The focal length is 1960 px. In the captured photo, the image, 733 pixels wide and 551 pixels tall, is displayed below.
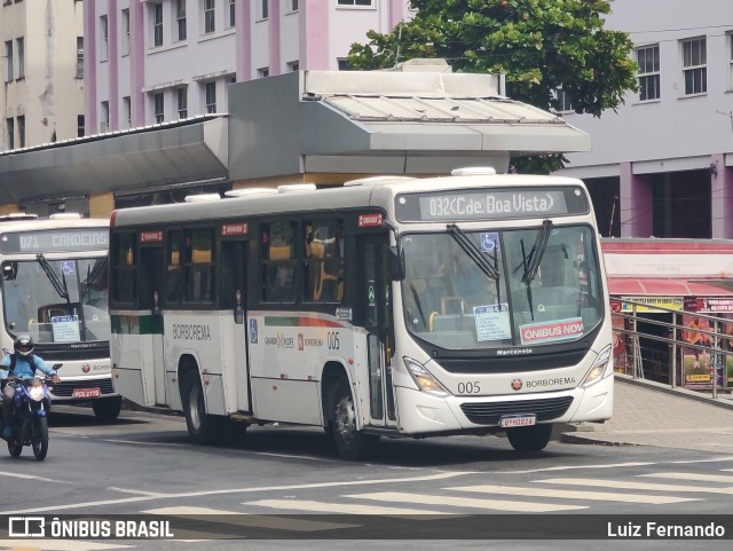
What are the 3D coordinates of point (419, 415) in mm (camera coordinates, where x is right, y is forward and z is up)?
(521, 19141, -1366)

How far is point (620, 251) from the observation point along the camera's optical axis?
105ft

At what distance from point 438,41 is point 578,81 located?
9.88 feet

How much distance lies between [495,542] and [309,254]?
8909 mm

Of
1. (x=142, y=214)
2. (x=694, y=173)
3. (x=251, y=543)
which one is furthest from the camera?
(x=694, y=173)

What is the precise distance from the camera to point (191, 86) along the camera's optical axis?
202 feet

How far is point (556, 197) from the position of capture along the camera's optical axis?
789 inches

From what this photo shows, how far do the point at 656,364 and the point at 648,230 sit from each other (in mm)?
22460

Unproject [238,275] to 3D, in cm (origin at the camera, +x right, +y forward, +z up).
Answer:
(-150, 2306, 0)

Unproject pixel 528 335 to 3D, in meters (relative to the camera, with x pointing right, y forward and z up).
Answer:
(1.61, 19.42, -0.59)

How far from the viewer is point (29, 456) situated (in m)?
23.4

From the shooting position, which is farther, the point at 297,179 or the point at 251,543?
the point at 297,179

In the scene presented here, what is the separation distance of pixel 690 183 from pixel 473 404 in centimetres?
3433

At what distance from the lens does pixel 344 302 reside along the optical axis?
20375 millimetres

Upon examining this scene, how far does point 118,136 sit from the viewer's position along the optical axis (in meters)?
35.3

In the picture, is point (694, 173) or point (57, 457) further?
point (694, 173)

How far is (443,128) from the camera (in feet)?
88.5

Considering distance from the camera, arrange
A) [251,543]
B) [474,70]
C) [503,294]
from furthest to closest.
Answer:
1. [474,70]
2. [503,294]
3. [251,543]

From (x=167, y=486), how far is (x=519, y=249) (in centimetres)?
429

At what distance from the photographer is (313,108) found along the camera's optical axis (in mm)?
27844

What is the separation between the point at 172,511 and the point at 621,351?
48.8 ft

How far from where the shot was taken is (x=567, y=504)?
49.4 ft

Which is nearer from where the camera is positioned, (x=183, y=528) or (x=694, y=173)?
(x=183, y=528)
